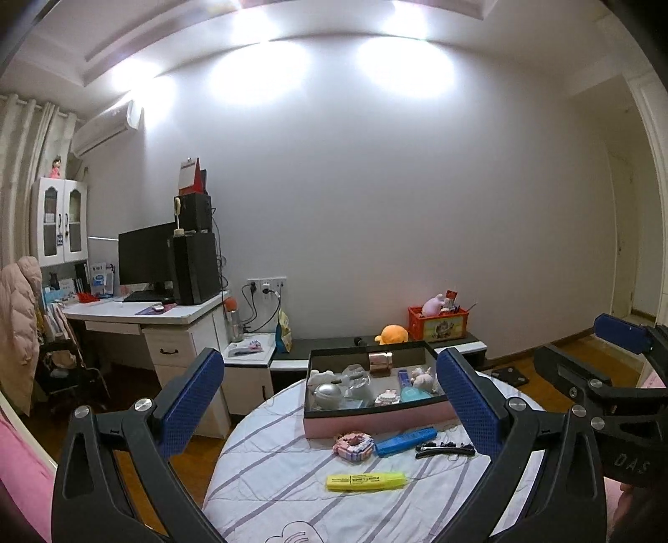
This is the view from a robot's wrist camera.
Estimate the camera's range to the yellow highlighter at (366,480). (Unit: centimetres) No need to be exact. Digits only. 24
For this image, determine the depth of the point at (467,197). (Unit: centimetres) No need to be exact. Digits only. 143
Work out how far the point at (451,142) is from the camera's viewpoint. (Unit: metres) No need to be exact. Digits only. 1.38
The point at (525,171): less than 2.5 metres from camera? yes
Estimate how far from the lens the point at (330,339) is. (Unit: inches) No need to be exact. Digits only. 60
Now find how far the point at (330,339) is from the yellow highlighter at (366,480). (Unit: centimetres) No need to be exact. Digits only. 128
